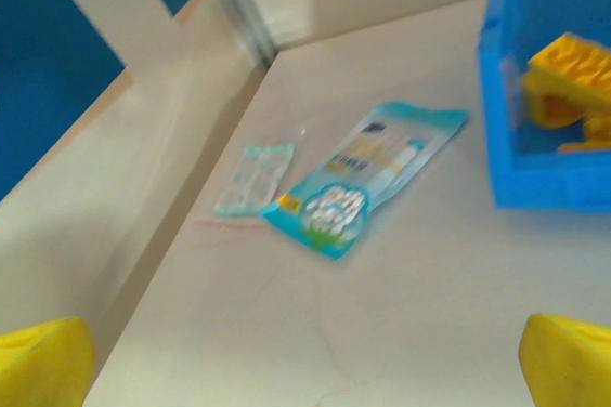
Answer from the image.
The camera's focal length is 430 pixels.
**Question:** Would the hand remain short of the larger packet at (x=368, y=186) following a 30 centimeters forward move along its axis?
**Answer:** Nope

**Question:** If I'm the end effector, what's the offset to the yellow lego at (x=585, y=73) from my fingertips? Use cm. Number only. Positive means left and up and forward.
**Answer:** [-18.0, 1.7, 20.5]

**Question:** Question for the scene: gripper goes 6.3 centimeters ahead in its facing direction — is the tray at (x=558, y=186) still beyond it?
**Answer:** Yep

**Question:** how much to nudge the hand left or right for the larger packet at (x=368, y=186)
Use cm. Number only. Use signs: + is left.
**Answer:** -5.2

**Question:** On which side, left or right, of the fingers is the tray at (x=558, y=186)?
**Answer:** right

